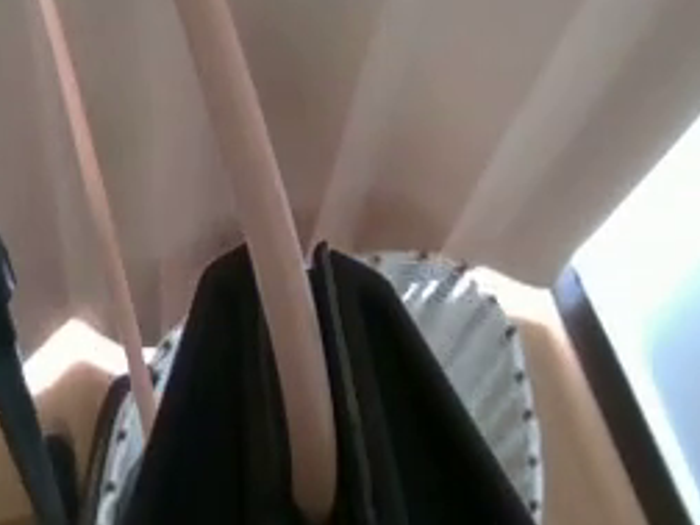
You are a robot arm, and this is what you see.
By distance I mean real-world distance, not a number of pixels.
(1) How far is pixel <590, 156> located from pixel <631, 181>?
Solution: about 5.4 centimetres
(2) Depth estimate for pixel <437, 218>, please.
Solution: about 113.7 centimetres
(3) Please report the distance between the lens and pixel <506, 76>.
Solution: about 93.5 centimetres
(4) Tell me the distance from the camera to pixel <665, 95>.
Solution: about 95.6 centimetres
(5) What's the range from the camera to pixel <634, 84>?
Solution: about 95.5 centimetres
